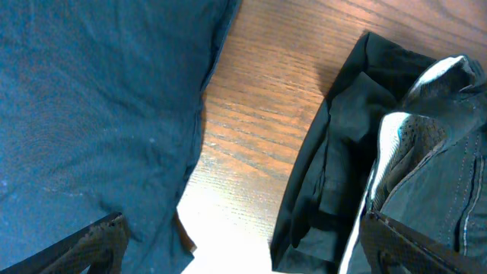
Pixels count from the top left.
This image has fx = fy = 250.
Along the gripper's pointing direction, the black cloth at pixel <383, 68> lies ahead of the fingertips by 8.3 inches.
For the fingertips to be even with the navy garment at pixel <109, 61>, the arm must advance 4.8 inches.
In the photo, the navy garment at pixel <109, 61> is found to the left of the gripper.
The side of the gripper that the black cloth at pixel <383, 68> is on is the right.
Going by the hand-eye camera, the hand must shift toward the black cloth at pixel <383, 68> up.
